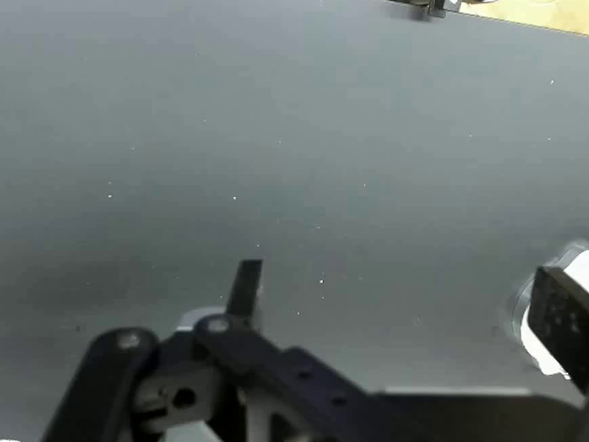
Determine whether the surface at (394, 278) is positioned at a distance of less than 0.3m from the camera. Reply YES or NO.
NO
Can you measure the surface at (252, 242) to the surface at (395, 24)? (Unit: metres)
~0.27m
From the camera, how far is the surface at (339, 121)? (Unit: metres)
~0.52m
